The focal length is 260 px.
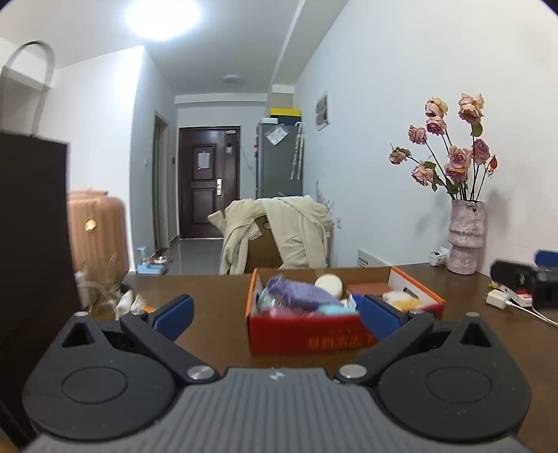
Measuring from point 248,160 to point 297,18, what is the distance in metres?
3.03

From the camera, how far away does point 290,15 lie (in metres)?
1.86

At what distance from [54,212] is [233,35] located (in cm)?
292.2

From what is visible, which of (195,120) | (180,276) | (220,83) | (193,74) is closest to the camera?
(180,276)

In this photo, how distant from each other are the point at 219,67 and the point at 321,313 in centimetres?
369.8

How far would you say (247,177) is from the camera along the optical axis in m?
4.70

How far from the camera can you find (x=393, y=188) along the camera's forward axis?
49.72 inches

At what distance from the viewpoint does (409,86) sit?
1004 millimetres

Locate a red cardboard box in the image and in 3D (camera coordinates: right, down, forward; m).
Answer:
[307,336], at (0.041, 0.150, 0.352)

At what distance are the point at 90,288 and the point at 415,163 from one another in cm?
127.1

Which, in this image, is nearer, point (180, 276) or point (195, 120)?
point (180, 276)

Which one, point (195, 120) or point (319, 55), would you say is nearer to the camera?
point (319, 55)

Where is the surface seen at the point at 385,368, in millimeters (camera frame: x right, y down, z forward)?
(30, 38, 61)

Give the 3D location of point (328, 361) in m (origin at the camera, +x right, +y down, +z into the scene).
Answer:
(0.073, 0.189, 0.346)

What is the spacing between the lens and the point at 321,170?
2464 millimetres

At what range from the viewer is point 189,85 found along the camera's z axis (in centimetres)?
361.1

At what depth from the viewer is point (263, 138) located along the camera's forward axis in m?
3.02

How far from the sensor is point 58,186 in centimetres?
25.7

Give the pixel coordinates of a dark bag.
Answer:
(35,244)
